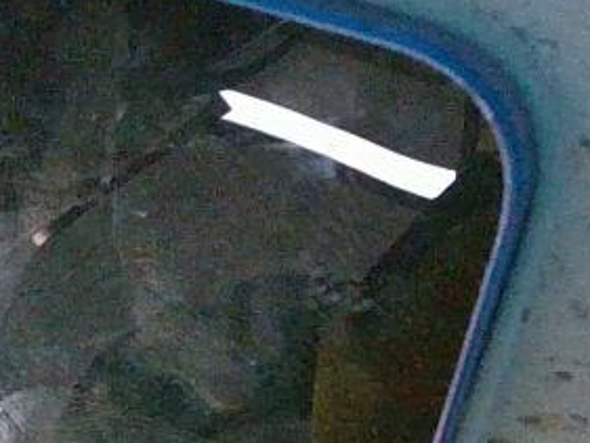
What is the depth value of point (64,101) in millimetres?
92

What is the depth value of the screen at pixel (78,261) in millimetres?
97

What is the depth value of point (332,164) in millimetres?
82

What is the depth value of point (559,43) in millimetres?
74

What is the depth value of point (563,22) in millimetres?
73

What is the depth value of point (181,211) in millimetres?
90

